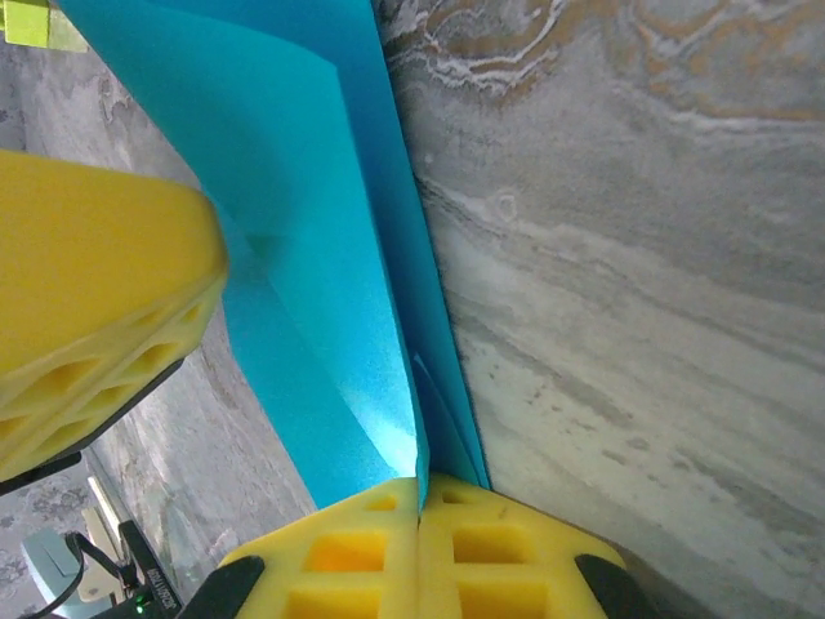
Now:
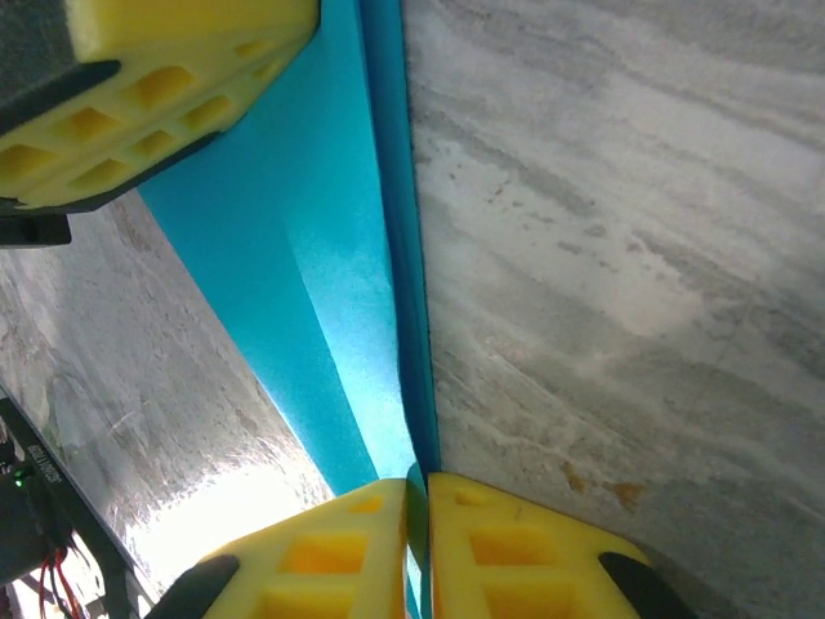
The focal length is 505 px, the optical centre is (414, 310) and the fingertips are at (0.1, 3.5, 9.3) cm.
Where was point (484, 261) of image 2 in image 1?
[532, 458]
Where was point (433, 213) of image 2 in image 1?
[479, 407]
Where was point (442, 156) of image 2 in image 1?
[479, 356]
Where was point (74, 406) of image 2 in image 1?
[183, 537]
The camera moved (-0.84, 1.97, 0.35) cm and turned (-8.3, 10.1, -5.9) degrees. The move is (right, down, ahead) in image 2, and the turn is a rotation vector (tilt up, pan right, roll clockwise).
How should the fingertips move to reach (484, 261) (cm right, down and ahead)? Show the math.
Same point in image 1: (532, 458)
Lens distortion: small
Without the rotation = (532, 458) rotated by (8.3, -10.1, 5.9) degrees = (427, 385)
Disparity in y = 385 − 261 = 124 px
Pixels from centre = 385 − 310 = 75 px
Depth = (focal length × move down − pixels from centre × move ahead) ÷ disparity = (505 × 1.97 − 75 × 0.35) ÷ 124 = (994.85 − 26.25) ÷ 124 = 968.6 ÷ 124 = 7.8 cm
Right of the camera = (x − centre x) × depth ÷ focal length = (484 − 414) × 7.8 ÷ 505 = 1.1 cm
Down from the camera = (y − centre y) × depth ÷ focal length = (261 − 310) × 7.8 ÷ 505 = -0.8 cm
From the fingertips = (right, down, depth) − fingertips = (1.1, -0.8, 7.8) − (0.1, 3.5, 9.3) = (1.0, -4.3, -1.5) cm
Would closing now pinch that exact spot? no
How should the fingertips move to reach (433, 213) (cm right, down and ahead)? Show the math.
Same point in image 1: (479, 407)
Lens distortion: small
Without the rotation = (479, 407) rotated by (8.3, -10.1, 5.9) degrees = (383, 334)
Disparity in y = 334 − 213 = 121 px
Pixels from centre = 334 − 310 = 24 px
Depth = (focal length × move down − pixels from centre × move ahead) ÷ disparity = (505 × 1.97 − 24 × 0.35) ÷ 121 = (994.85 − 8.4) ÷ 121 = 986.45 ÷ 121 = 8.2 cm
Right of the camera = (x − centre x) × depth ÷ focal length = (433 − 414) × 8.2 ÷ 505 = 0.3 cm
Down from the camera = (y − centre y) × depth ÷ focal length = (213 − 310) × 8.2 ÷ 505 = -1.6 cm
From the fingertips = (right, down, depth) − fingertips = (0.3, -1.6, 8.2) − (0.1, 3.5, 9.3) = (0.2, -5.1, -1.1) cm
Would closing now pinch that exact spot? no
